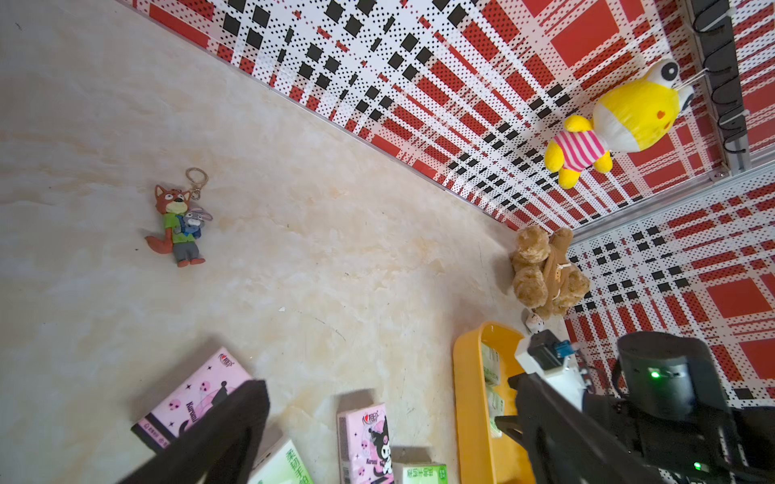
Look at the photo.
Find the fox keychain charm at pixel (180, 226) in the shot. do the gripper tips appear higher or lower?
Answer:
lower
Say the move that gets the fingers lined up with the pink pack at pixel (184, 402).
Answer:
left: 16.3 cm and down: 11.5 cm
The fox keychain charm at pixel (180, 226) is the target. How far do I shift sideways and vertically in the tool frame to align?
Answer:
left: 20.6 cm and down: 2.1 cm
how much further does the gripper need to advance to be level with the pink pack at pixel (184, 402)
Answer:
7.4 cm
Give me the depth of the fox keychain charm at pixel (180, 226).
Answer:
26.5 cm
